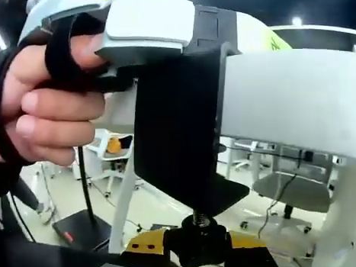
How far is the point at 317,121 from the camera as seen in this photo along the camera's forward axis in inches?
1.12

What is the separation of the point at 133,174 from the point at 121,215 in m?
0.225

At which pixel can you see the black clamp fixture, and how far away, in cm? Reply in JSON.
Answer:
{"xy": [178, 133], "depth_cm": 5.3}

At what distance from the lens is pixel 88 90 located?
0.084 m

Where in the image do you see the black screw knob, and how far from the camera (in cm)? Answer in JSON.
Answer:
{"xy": [198, 238], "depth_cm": 7.8}

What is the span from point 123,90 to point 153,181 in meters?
0.063

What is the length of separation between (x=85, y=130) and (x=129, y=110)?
3.1cm

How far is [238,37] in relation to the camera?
0.055 metres

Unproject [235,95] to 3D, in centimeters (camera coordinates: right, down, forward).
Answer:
(1.5, -1.0, 3.9)

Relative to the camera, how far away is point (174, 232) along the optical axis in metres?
0.089

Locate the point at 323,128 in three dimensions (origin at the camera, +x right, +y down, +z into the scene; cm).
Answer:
(3.6, -0.3, 2.8)

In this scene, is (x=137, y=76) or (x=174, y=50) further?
(x=137, y=76)

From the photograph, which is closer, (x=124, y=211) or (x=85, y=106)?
(x=85, y=106)

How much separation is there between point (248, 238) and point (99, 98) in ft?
0.414

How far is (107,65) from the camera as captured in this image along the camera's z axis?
0.064 metres

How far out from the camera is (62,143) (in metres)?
0.080

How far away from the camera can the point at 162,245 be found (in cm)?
7.4

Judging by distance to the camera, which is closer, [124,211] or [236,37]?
[236,37]

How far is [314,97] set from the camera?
0.095ft
